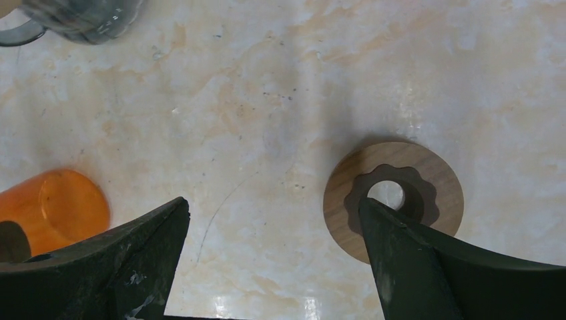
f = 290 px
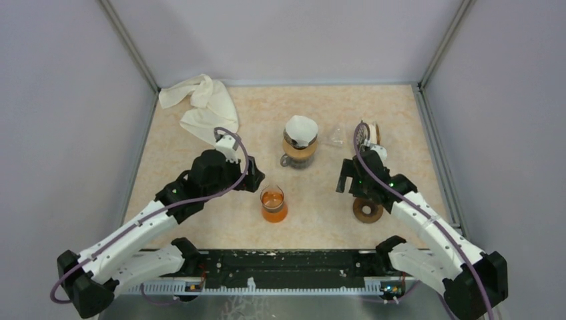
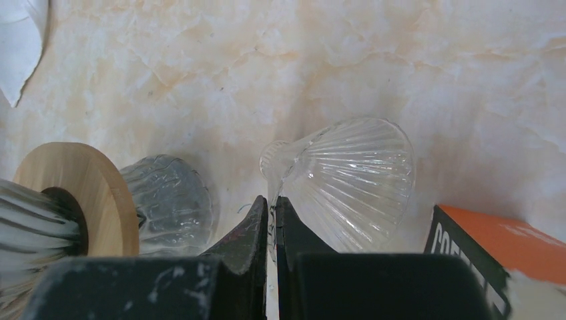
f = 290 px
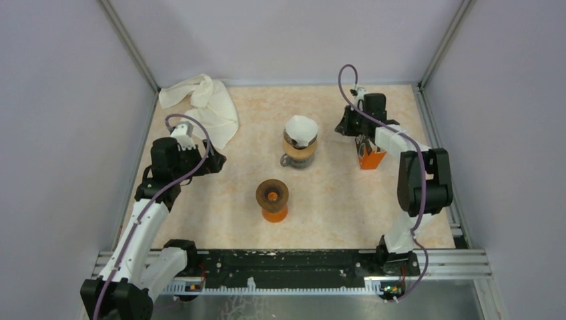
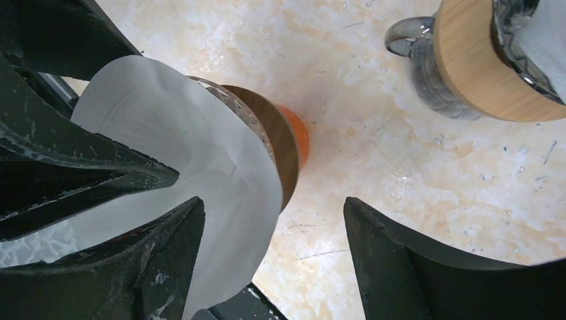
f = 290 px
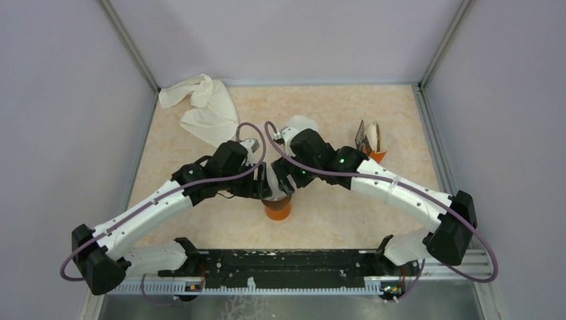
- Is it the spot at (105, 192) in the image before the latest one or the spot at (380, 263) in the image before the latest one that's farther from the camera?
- The spot at (105, 192) in the image before the latest one.
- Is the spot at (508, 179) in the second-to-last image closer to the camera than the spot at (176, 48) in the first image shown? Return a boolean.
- False
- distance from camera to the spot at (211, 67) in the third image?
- Approximately 0.264 meters.
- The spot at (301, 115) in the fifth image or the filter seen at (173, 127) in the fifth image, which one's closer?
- The filter seen at (173, 127) in the fifth image.
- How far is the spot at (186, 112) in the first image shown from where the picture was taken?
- Approximately 0.255 meters.
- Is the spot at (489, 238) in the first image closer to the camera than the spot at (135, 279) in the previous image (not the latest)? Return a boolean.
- False
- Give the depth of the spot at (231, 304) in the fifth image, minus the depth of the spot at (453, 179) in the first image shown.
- 0.160 meters.
